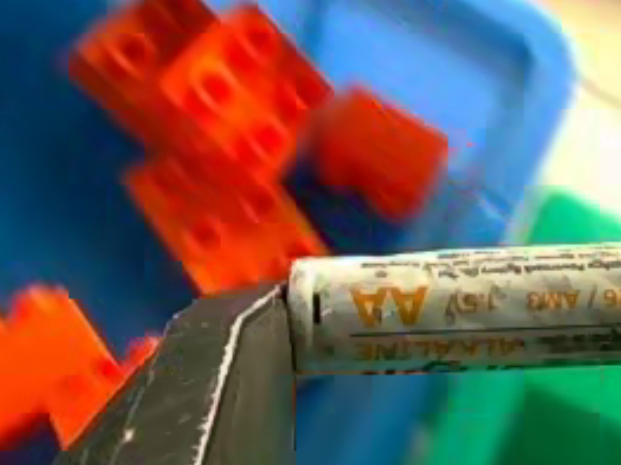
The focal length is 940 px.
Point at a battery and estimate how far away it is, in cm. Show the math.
Location: (577, 304)
Endpoints: (501, 247), (506, 368)
Apparent size = sqrt((506 - 501)^2 + (368 - 247)^2) = 121 px
Real size: about 1.4 cm
Depth = focal length * real size / apparent size = 940 * 1.4 / 121 = 10.9 cm
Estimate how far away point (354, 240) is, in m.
0.209
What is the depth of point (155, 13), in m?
0.196
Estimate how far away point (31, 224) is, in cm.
20.7
